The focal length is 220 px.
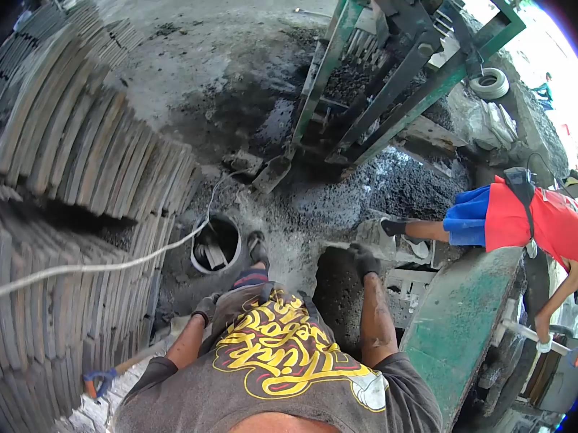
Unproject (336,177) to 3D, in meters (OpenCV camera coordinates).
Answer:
(0.349, -0.289, 1.588)

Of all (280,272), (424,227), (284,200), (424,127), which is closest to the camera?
(424,127)

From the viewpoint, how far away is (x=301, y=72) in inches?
71.98

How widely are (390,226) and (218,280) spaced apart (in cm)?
107.6

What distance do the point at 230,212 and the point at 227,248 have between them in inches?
11.52

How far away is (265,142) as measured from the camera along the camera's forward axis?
1614 mm

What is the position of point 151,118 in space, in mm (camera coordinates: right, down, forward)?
(-1121, -841, 1464)

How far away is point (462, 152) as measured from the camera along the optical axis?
2.01 metres

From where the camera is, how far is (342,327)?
173.8 centimetres

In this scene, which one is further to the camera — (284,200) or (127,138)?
(284,200)

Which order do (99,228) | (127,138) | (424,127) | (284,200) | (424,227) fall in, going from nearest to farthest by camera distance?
(127,138) < (99,228) < (424,127) < (424,227) < (284,200)

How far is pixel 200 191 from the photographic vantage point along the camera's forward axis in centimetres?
134.2

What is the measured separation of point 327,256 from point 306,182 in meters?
0.67

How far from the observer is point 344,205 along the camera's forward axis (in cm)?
157.8

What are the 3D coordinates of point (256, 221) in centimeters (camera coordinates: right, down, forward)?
(-20.9, 2.9, 140.3)

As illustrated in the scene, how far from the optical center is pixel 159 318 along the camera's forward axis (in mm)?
1154

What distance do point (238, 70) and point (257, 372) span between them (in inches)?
84.61

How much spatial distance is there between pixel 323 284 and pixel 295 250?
0.60 metres

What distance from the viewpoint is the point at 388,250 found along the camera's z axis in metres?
1.25

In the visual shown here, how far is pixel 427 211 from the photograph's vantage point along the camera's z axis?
164.2 cm

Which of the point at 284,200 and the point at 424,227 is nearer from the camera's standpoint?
the point at 424,227

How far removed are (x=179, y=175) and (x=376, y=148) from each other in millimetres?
1001
